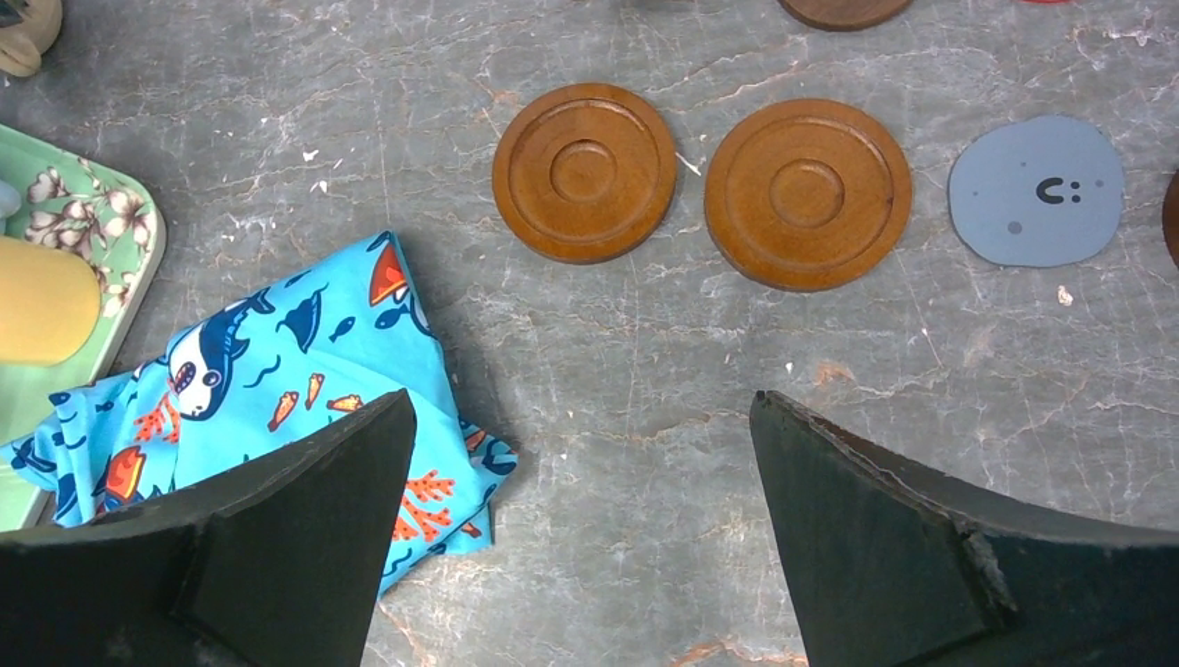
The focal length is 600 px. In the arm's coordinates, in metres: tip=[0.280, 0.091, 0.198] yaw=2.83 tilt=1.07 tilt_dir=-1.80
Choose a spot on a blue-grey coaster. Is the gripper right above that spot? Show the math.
Blue-grey coaster: pixel (1037, 179)
Spot straight below the gripper: (639, 423)
Gap right in the picture ≈ 0.215 m
Gap up in the picture ≈ 0.127 m
Picture right, in the arm's axes = (cos(yaw), sin(yaw)) = (cos(2.83), sin(2.83)) = (-0.952, 0.307)
Picture up, in the arm's axes = (-sin(yaw), cos(yaw)) = (-0.307, -0.952)
Move = gap right × picture right + gap up × picture up = 0.215 × (-0.952, 0.307) + 0.127 × (-0.307, -0.952) = (-0.244, -0.055) m
Goal = tip + move = (0.280, 0.091) + (-0.244, -0.055) = (0.036, 0.036) m
Length of the move = √((-0.244)² + (-0.055)²) = 0.250 m
Lined up (within 0.02 m)? 0.250 ≥ 0.02, so no
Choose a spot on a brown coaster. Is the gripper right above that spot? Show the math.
Brown coaster: pixel (808, 186)
Spot straight below the gripper: (639, 423)
Gap right in the picture ≈ 0.097 m
Gap up in the picture ≈ 0.129 m
Picture right, in the arm's axes = (cos(yaw), sin(yaw)) = (cos(2.83), sin(2.83)) = (-0.952, 0.307)
Picture up, in the arm's axes = (-sin(yaw), cos(yaw)) = (-0.307, -0.952)
Move = gap right × picture right + gap up × picture up = 0.097 × (-0.952, 0.307) + 0.129 × (-0.307, -0.952) = (-0.132, -0.093) m
Goal = tip + move = (0.280, 0.091) + (-0.132, -0.093) = (0.148, -0.002) m
Length of the move = √((-0.132)² + (-0.093)²) = 0.161 m
Lined up (within 0.02 m)? 0.161 ≥ 0.02, so no
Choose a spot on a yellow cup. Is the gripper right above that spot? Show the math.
Yellow cup: pixel (50, 298)
Spot straight below the gripper: (639, 423)
Gap right in the picture ≈ -0.365 m
Gap up in the picture ≈ 0.080 m
Picture right, in the arm's axes = (cos(yaw), sin(yaw)) = (cos(2.83), sin(2.83)) = (-0.952, 0.307)
Picture up, in the arm's axes = (-sin(yaw), cos(yaw)) = (-0.307, -0.952)
Move = gap right × picture right + gap up × picture up = -0.365 × (-0.952, 0.307) + 0.080 × (-0.307, -0.952) = (0.323, -0.188) m
Goal = tip + move = (0.280, 0.091) + (0.323, -0.188) = (0.603, -0.097) m
Length of the move = √(0.323² + (-0.188)²) = 0.374 m
Lined up (within 0.02 m)? 0.374 ≥ 0.02, so no
